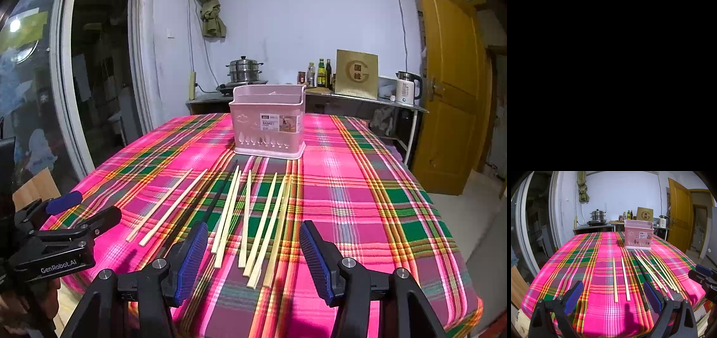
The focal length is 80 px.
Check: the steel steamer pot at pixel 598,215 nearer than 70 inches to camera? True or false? True
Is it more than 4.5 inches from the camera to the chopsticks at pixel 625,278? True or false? True
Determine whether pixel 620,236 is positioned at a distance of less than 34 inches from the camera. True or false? True
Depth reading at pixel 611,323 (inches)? 4
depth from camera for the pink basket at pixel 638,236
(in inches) 14
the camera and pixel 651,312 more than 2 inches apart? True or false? True
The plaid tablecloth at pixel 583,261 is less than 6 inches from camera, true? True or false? False
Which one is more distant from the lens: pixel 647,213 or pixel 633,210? pixel 633,210
